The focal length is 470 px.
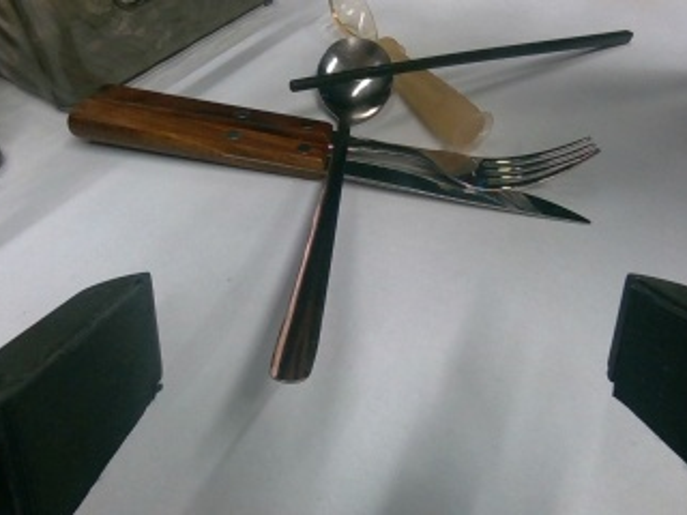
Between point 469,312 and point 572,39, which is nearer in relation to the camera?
point 469,312

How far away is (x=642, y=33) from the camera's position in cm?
30.6

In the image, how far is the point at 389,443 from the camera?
0.13 metres

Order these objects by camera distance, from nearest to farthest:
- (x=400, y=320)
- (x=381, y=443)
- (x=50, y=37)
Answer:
1. (x=381, y=443)
2. (x=400, y=320)
3. (x=50, y=37)

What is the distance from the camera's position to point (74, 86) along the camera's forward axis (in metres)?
0.19

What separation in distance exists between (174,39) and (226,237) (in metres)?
0.12

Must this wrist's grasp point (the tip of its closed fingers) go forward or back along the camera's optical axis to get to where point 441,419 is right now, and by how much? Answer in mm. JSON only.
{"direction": "forward", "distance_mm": 19}

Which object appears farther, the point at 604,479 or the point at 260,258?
the point at 260,258

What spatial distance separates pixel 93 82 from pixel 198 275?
4.10 inches

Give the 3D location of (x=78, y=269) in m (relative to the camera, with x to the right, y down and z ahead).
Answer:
(-0.085, 0.004, 0.149)

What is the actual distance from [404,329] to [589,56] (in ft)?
0.76

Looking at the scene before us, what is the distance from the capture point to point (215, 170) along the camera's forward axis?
0.18m

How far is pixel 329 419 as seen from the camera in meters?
0.13

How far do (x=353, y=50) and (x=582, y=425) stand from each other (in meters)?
0.18

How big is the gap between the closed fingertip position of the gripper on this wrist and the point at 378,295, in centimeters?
4.3

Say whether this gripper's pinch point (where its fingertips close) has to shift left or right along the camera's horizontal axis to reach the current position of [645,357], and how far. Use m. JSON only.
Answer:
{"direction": "right", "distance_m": 0.037}

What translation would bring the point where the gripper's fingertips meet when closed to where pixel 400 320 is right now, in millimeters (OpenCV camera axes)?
(9, 13, 37)

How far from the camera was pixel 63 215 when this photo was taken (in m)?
0.16

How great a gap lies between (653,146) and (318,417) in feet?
0.69

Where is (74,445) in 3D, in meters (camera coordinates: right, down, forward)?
(-0.038, 0.026, 0.064)

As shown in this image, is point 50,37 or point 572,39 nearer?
point 50,37

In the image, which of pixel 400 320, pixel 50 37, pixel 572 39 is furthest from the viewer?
pixel 572 39

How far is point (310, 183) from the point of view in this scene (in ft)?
0.61

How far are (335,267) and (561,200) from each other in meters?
0.10

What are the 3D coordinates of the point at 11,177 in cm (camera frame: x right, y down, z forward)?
(-12.2, -3.0, 17.0)

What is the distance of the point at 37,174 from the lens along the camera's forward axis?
172mm

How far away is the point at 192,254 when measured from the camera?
0.16m
